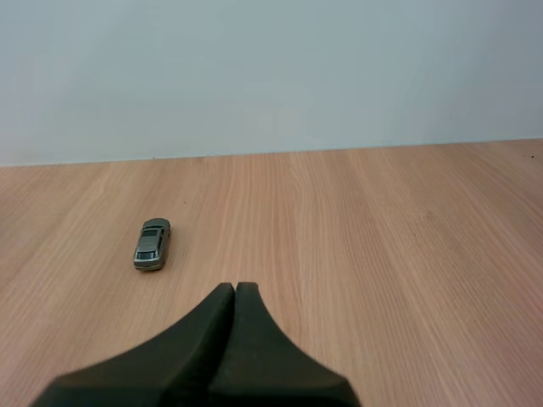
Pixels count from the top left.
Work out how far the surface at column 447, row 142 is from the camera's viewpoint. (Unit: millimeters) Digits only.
484
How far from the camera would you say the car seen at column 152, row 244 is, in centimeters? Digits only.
30.3
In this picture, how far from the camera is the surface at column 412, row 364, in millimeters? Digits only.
220
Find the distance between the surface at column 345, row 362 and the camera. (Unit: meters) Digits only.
0.224
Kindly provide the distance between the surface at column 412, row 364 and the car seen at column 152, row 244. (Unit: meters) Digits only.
0.233
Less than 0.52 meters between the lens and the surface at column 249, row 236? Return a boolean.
True
